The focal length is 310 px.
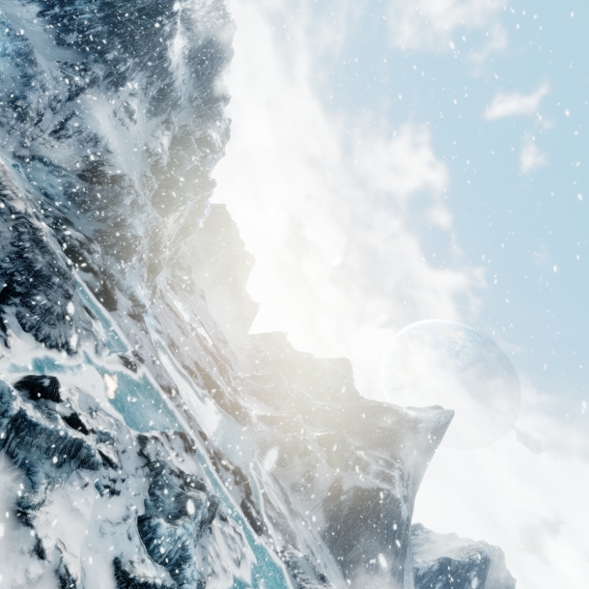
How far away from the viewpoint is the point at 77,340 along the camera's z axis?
11.8 meters

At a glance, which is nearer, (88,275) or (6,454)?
(6,454)

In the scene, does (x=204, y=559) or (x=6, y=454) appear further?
(x=204, y=559)

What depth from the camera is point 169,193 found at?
38428 mm

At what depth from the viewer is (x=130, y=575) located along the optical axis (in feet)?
23.1

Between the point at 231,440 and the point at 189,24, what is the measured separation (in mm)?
48163

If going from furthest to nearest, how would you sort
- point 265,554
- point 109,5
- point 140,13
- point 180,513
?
point 140,13 > point 109,5 > point 265,554 > point 180,513

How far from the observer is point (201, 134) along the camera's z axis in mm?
43713

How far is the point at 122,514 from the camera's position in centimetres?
836

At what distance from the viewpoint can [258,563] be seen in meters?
15.6

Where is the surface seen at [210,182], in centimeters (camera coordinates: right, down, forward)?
(-1201, -1579, 4378)

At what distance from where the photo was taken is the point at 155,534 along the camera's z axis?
8597mm

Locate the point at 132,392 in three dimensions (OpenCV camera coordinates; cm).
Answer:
(-760, 460, 1449)

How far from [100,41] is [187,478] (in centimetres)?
3414

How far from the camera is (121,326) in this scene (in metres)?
17.6

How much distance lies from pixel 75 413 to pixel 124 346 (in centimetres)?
885

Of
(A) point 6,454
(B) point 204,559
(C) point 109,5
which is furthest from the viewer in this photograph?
(C) point 109,5

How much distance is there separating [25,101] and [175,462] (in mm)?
21977

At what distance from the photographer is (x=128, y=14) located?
89.3 ft

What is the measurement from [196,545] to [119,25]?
3790 centimetres

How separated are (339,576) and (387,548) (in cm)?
1102

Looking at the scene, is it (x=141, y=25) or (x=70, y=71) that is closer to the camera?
(x=70, y=71)

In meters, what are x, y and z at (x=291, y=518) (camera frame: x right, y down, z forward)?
(-0.31, 18.97, 26.21)
